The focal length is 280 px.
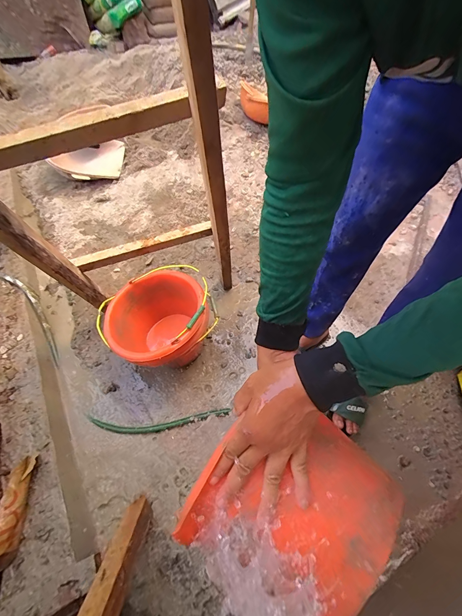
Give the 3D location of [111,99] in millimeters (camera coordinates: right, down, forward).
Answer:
(-917, -1604, 2191)

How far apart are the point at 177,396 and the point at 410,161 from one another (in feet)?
2.820

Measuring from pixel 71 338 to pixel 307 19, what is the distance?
1.175 meters

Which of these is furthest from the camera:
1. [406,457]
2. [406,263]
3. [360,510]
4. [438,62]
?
[406,263]

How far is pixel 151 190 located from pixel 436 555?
1691mm

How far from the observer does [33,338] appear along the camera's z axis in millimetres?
1026

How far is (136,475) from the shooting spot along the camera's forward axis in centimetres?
83.3

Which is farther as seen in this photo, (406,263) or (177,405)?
(406,263)

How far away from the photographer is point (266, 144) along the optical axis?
1.541 metres

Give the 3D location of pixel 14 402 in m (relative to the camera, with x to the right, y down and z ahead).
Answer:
(-0.662, 0.291, 0.873)

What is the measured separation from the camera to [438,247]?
0.552m

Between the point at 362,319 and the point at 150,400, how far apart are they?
813mm

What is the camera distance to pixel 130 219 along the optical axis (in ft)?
4.661

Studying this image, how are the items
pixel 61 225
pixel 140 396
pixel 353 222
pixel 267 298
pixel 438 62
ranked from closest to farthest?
pixel 438 62
pixel 267 298
pixel 353 222
pixel 140 396
pixel 61 225

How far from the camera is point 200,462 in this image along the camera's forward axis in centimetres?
84.0

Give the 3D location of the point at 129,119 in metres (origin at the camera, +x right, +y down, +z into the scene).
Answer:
(-0.178, -0.331, 0.500)

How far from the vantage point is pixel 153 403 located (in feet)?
3.084

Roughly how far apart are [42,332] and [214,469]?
1020 mm

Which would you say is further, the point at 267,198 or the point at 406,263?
the point at 406,263

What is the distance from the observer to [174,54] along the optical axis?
2135 mm

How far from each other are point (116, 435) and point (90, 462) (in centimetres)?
9.6

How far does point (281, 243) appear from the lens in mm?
363
